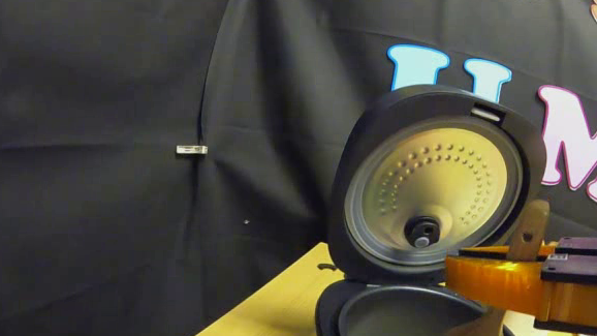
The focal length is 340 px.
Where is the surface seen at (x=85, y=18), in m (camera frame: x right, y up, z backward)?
(-0.454, 0.408, -0.544)

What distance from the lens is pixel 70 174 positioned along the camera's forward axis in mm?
595

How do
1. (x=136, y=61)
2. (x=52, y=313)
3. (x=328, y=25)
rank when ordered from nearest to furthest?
(x=52, y=313) < (x=136, y=61) < (x=328, y=25)

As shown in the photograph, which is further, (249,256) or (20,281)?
(249,256)

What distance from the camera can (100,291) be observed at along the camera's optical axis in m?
0.667

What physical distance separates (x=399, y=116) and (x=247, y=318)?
41.7 centimetres

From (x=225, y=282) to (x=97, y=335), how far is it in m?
0.447

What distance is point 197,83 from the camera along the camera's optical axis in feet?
2.989

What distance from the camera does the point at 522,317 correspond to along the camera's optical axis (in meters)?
0.447

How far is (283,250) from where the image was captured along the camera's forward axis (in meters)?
0.948

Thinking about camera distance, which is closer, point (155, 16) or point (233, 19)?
point (155, 16)

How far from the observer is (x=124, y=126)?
0.715m

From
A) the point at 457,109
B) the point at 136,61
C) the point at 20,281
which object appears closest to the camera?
the point at 457,109

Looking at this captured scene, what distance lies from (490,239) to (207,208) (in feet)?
2.625

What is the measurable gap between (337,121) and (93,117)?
0.613m

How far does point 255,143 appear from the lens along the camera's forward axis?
959 mm

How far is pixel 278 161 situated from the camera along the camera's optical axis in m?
0.953

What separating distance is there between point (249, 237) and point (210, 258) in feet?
0.484

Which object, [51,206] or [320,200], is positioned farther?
[320,200]

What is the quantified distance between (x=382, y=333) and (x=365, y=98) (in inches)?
27.48

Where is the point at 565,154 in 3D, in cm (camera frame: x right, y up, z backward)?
(69.8, 8.7, -66.7)

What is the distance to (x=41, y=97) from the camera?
1.658ft

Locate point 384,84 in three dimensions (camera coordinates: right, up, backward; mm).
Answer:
(229, 266, -855)
